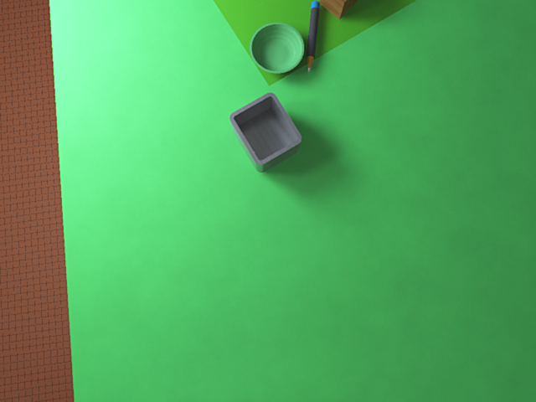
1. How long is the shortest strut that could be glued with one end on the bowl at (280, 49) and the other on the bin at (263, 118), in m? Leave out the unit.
0.04
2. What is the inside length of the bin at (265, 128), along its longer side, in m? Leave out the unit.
0.07
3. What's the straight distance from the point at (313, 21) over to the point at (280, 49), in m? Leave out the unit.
0.07
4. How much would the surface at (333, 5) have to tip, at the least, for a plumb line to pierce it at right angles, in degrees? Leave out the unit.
90
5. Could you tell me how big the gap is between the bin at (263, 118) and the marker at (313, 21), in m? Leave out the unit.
0.08
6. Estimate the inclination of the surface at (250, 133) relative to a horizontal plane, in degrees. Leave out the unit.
0
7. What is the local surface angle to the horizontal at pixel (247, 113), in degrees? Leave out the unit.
89
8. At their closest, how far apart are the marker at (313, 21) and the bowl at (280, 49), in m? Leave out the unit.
0.01
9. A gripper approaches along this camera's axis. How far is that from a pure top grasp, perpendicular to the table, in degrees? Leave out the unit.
8
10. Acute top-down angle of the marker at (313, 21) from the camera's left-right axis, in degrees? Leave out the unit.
84
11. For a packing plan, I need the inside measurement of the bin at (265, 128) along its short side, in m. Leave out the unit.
0.06
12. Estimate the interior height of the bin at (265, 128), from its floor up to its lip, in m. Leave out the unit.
0.04
